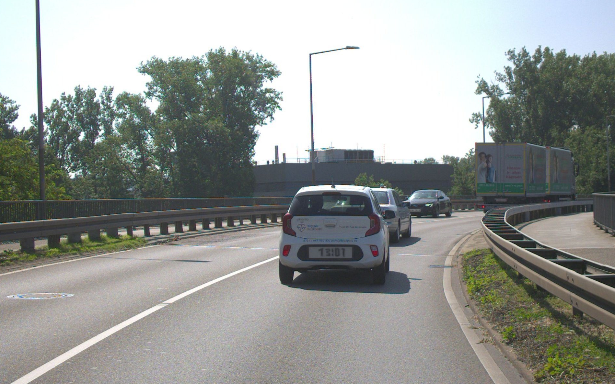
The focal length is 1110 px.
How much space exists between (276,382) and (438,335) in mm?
3028

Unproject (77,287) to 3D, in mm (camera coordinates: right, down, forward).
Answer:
(-3153, 1300, 15190)

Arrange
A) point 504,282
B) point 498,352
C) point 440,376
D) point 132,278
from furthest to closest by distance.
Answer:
point 132,278
point 504,282
point 498,352
point 440,376

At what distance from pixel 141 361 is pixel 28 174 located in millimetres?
21770

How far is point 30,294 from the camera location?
47.1 feet

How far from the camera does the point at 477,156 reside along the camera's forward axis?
5464cm

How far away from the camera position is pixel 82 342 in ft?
33.3

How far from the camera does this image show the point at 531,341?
31.8ft

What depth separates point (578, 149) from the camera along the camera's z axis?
65886mm

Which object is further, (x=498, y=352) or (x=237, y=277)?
(x=237, y=277)

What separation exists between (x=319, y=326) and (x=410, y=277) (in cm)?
645

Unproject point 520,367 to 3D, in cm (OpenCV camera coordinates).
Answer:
(172, 141, 897)

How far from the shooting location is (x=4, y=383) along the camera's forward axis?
8223 millimetres

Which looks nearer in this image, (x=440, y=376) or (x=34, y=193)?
(x=440, y=376)

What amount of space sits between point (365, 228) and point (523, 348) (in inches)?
252

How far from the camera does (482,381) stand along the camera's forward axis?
27.5ft

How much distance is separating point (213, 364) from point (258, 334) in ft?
5.49

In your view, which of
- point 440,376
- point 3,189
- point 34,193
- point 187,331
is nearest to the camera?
point 440,376

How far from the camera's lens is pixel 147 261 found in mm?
20446

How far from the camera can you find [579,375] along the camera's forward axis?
7.77 m

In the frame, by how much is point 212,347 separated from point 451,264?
447 inches

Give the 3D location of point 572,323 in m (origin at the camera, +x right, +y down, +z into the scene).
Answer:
(2.49, 1.23, 10.44)
